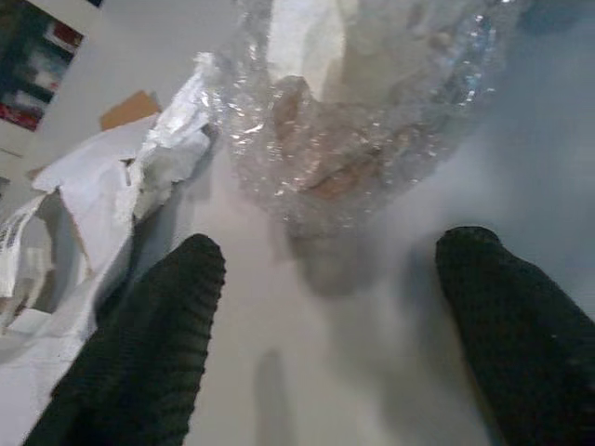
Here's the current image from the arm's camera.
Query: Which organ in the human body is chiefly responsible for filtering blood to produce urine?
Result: The kidney
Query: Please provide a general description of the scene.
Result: Two dark, ribbed gripper fingers extend over a smooth, pale surface towards a bundle of clear plastic wrapping with something brownish inside. Torn white packaging and a piece of brown cardboard lie on the left, and blurred shelves containing red and pale items are visible in the upper left corner.
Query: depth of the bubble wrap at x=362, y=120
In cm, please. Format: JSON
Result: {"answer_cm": 7.9}
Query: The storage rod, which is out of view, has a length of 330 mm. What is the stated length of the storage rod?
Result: The stated length of the storage rod is 330 mm.
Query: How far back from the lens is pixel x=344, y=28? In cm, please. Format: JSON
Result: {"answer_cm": 6.9}
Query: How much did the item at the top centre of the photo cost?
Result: The photo does not show what the item cost, so its price cannot be determined.
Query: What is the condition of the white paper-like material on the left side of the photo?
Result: Torn and crumpled
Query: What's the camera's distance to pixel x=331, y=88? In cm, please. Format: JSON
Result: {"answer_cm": 7.4}
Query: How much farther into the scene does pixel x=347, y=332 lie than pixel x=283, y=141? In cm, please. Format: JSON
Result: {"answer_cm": 3.2}
